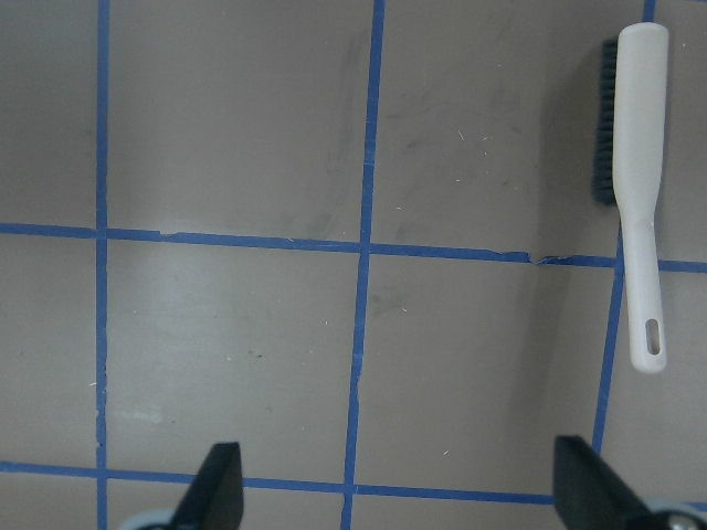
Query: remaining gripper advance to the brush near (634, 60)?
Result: It's 26.2 centimeters.
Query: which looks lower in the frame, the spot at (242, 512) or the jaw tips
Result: The spot at (242, 512) is lower in the frame.
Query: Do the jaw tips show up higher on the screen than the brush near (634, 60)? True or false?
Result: False.
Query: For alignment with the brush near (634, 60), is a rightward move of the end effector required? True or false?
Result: true
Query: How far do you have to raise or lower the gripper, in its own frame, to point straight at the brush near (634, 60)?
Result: Move the gripper 19.3 centimeters up.
